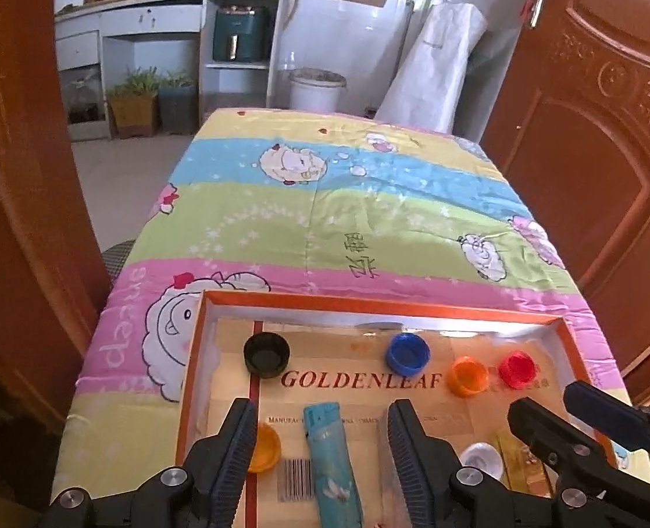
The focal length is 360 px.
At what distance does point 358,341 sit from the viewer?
25.3cm

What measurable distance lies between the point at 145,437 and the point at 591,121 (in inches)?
36.56

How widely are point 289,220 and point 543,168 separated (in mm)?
759

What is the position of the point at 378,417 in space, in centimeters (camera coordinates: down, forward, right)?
(9.7, 21.2, 3.5)

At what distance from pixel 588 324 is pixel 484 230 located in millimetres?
167

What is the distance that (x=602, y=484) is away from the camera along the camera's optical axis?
2.80 inches

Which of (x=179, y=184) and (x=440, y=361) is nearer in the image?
(x=440, y=361)

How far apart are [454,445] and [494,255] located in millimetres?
234

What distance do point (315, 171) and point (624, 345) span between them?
65.0 centimetres

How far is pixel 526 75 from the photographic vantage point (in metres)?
0.800

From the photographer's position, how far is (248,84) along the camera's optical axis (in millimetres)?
1612

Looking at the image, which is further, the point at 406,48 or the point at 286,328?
the point at 406,48

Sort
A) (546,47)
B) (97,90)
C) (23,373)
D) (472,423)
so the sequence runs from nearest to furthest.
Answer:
(23,373)
(472,423)
(546,47)
(97,90)

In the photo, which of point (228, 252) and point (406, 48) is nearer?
point (228, 252)

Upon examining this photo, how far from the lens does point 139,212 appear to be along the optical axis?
116.3 cm

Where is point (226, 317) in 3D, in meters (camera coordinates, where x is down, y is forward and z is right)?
(0.037, 0.244, -0.069)

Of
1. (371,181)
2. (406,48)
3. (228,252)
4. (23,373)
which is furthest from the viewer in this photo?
(406,48)

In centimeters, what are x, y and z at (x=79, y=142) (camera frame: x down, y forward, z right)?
(-70.6, 153.0, -130.8)

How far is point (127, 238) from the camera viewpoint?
1059 mm

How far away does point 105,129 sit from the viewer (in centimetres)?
151.5

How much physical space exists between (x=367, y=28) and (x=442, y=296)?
193.1 centimetres

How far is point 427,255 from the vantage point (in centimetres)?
34.3

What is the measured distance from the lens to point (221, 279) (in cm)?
28.1
